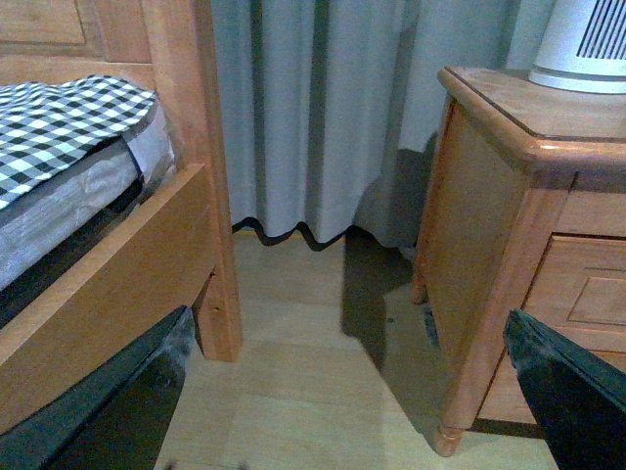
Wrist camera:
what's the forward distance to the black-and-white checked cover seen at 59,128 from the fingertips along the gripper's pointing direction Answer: 26.2 centimeters
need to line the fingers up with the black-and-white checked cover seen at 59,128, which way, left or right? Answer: left
